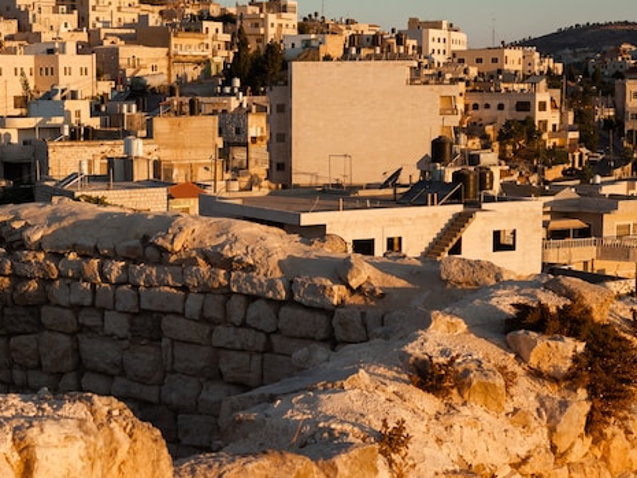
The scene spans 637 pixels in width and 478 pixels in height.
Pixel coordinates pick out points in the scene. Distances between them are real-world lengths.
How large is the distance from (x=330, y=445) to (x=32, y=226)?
186 inches

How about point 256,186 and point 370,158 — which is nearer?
point 256,186

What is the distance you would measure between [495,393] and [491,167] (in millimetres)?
22346

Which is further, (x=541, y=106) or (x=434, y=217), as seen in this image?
(x=541, y=106)

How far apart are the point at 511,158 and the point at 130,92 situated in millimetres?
22281

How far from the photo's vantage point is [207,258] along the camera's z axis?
8.76 metres

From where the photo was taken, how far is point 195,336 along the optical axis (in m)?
8.71

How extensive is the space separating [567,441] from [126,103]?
47.1m

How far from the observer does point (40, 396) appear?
5.39m

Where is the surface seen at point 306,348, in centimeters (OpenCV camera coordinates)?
(-9, 75, 819)

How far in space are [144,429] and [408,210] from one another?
58.1 ft

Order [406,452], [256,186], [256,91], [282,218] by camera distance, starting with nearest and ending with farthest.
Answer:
[406,452] → [282,218] → [256,186] → [256,91]

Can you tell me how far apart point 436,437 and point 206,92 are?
6593 cm

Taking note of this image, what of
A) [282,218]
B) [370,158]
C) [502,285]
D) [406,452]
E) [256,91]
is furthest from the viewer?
[256,91]

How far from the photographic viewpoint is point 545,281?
8.42m

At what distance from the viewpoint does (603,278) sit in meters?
22.4

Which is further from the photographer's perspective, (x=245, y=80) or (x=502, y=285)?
(x=245, y=80)

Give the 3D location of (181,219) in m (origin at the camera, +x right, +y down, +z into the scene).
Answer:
(-1.06, -0.15, 9.08)

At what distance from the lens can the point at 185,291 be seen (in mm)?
8760

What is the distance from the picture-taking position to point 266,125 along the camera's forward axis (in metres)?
53.6

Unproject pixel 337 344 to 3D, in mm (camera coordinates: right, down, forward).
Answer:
(126, 725, 8242)

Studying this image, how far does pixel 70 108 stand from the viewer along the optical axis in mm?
51252

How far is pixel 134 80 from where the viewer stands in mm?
78038
